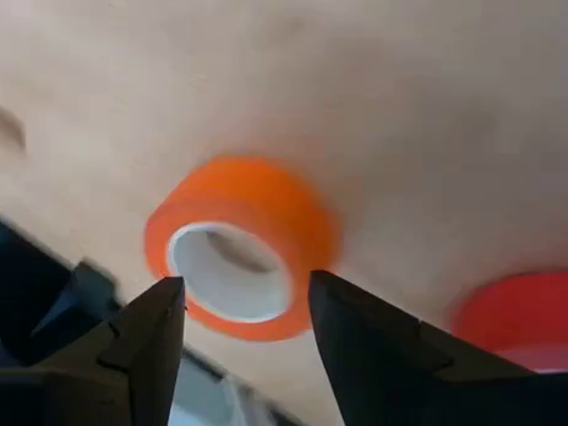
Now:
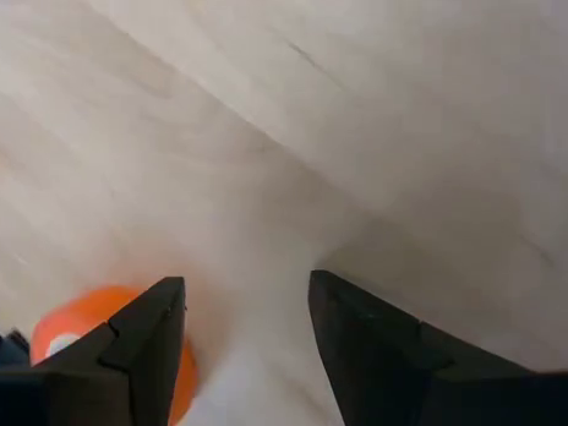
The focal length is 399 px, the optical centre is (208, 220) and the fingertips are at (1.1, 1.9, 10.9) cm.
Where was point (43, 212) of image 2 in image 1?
[85, 140]
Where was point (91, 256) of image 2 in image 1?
[141, 176]
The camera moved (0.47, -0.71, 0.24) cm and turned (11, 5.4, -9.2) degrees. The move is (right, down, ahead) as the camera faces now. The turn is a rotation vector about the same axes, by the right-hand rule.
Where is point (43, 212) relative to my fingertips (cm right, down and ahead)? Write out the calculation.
In image 1: (85, 140)
Lens distortion: small
Without the rotation = (85, 140) rotated by (-11, -5.4, 9.2) degrees = (55, 194)
Disparity in y = 194 - 212 = -18 px
Pixels from centre = 194 - 220 = -26 px
Depth = (focal length · move down - pixels from centre · move ahead) / disparity = (399 · (-0.71) - (-26) · 0.24) / (-18) = (-283.29 - (-6.24)) / (-18) = -277.05 / (-18) = 15.4 cm
Right of the camera = (x - centre x) · depth / focal length = (43 - 208) · 15.4 / 399 = -6.4 cm
Down from the camera = (y - centre y) · depth / focal length = (212 - 220) · 15.4 / 399 = -0.3 cm
From the fingertips = (right, down, depth) - fingertips = (-6.4, -0.3, 15.4) - (1.1, 1.9, 10.9) = (-7.5, -2.2, 4.5) cm
Is that point where the fingertips would close? no
